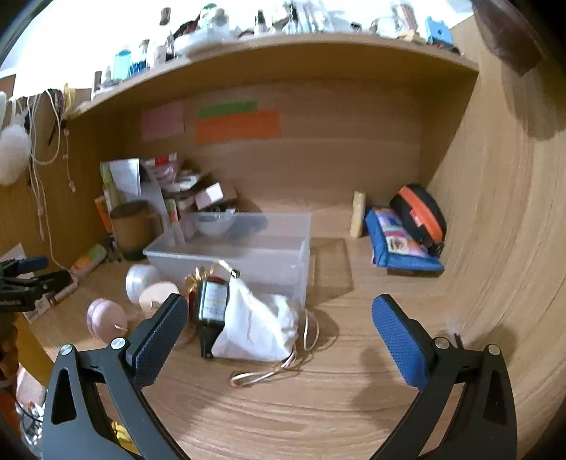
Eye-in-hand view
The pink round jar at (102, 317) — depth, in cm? roughly 19.5 cm
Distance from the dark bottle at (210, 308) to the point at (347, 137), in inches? roughly 15.5 in
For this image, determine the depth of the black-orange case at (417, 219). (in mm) roughly 298 mm
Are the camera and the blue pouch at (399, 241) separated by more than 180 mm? yes
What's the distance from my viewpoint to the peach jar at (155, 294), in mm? roughly 224 mm
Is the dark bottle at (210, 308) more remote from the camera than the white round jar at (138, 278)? no
